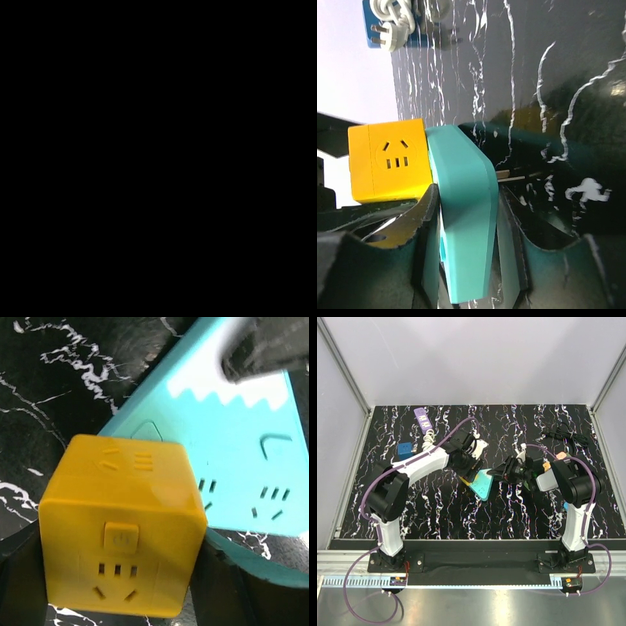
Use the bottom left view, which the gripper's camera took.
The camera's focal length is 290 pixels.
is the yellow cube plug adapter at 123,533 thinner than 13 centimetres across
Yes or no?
yes
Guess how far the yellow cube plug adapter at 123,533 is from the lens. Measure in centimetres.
9.7 centimetres
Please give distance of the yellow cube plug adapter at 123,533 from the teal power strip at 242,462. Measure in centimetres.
8.5 centimetres
